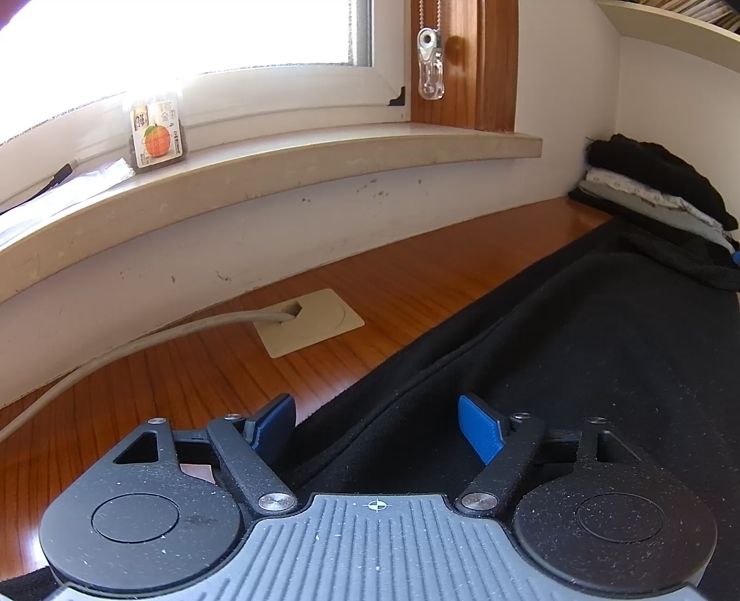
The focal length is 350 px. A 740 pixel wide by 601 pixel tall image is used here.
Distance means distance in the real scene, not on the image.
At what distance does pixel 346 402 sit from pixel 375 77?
379mm

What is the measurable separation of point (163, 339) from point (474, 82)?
399mm

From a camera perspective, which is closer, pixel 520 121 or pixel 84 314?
pixel 84 314

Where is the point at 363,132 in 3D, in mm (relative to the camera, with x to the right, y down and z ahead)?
(-13, -159, 272)

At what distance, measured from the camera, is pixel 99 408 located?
0.540ft

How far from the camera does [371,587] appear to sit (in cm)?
4.0

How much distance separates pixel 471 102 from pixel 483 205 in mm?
141

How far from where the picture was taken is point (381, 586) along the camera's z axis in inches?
1.58

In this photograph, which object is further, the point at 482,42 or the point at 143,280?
the point at 482,42

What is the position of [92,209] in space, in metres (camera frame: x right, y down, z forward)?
(-0.157, -0.059, 0.135)

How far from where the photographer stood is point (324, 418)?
6.01 inches

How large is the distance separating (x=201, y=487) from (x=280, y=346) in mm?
163

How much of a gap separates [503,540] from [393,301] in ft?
0.738

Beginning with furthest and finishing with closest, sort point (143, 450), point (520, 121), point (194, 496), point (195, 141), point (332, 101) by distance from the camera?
point (520, 121) → point (332, 101) → point (195, 141) → point (143, 450) → point (194, 496)

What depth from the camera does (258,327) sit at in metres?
0.238

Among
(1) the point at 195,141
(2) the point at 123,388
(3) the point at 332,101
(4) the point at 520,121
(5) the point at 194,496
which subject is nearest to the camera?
(5) the point at 194,496

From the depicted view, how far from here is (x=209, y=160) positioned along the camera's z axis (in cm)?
19.3

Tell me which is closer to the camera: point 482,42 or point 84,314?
point 84,314

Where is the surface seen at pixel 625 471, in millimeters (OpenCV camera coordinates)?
(57, 36, 59)

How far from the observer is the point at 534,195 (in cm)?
50.8

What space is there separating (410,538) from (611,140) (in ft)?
2.741

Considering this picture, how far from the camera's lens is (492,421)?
107 mm

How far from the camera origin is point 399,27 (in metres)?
0.322
